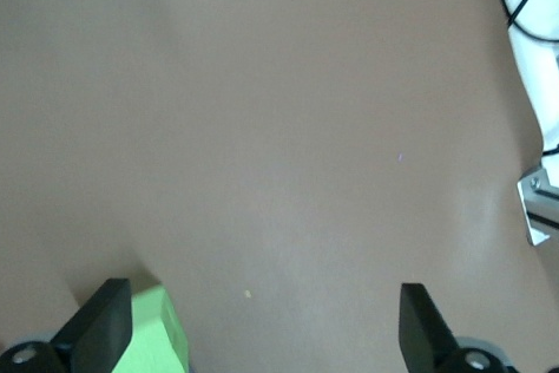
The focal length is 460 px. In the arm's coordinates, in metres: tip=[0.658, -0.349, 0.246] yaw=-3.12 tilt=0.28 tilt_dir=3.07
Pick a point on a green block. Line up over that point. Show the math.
Green block: pixel (153, 365)
Spot straight below the gripper: (204, 174)
Error right in the image ≈ -0.049 m
Error up in the image ≈ -0.130 m
Image right, in the arm's axes = (cos(yaw), sin(yaw)) = (cos(-3.12), sin(-3.12)) = (-1.000, -0.022)
Image up, in the arm's axes = (-sin(yaw), cos(yaw)) = (0.022, -1.000)
Move = error right × image right + error up × image up = -0.049 × (-1.000, -0.022) + (-0.130) × (0.022, -1.000) = (0.046, 0.131) m
Goal = tip + move = (0.658, -0.349) + (0.046, 0.131) = (0.704, -0.218) m
Length of the move = √(0.046² + 0.131²) = 0.139 m
Lined up before the move (within 0.02 m)? 0.139 ≥ 0.02, so no
